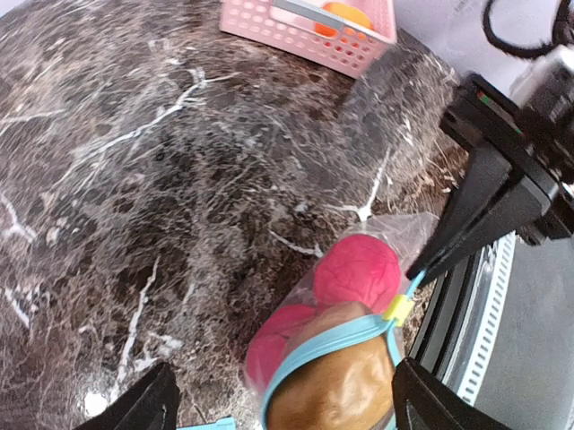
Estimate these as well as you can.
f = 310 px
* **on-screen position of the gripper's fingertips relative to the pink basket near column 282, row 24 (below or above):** Below.
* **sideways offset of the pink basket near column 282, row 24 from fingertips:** 1 millimeter left.
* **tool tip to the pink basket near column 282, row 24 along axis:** 310 millimeters.
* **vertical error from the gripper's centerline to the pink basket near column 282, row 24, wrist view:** 164 millimeters up.
